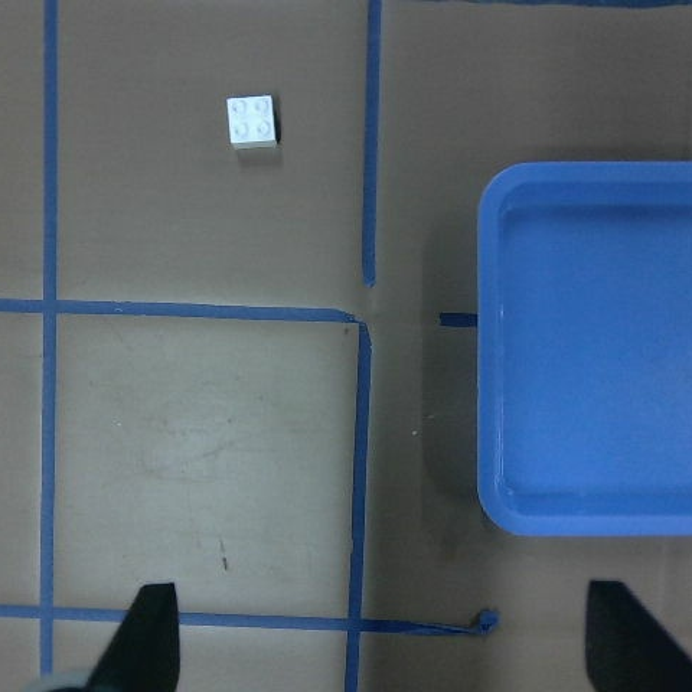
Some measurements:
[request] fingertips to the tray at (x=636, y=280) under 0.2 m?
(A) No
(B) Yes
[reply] (A) No
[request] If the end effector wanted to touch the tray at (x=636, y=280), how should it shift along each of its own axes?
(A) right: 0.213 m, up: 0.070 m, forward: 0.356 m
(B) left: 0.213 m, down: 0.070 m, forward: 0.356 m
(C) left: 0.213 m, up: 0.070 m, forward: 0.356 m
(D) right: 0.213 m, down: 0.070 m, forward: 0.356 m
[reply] (A) right: 0.213 m, up: 0.070 m, forward: 0.356 m
